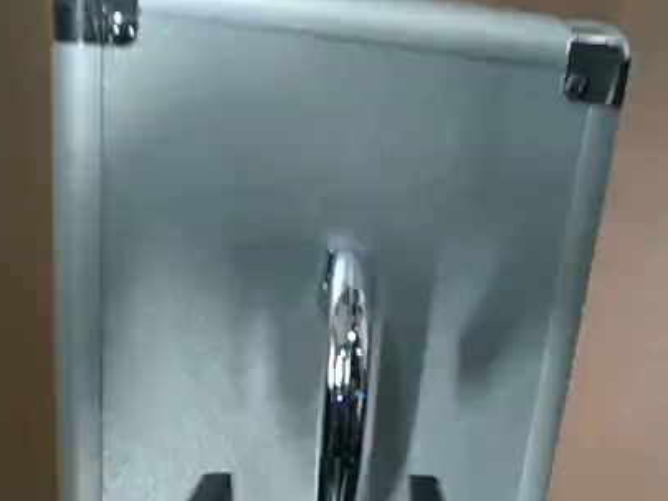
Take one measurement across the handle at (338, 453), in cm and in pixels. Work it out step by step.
Real size ≈ 1.2 cm
Edge pixels: (318, 451), (367, 456)
Size in the image = √((367 − 318)² + (456 − 451)²) = 49 px
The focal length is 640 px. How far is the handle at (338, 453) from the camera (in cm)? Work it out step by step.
Distance = focal length × real size ÷ size in the image = 640 × 1.2 ÷ 49 = 15.7 cm
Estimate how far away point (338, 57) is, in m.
0.156
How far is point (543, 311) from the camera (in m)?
0.179
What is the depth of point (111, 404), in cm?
17.1
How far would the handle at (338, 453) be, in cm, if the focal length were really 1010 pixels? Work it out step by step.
Distance = focal length × real size ÷ size in the image = 1010 × 1.2 ÷ 49 = 24.7 cm
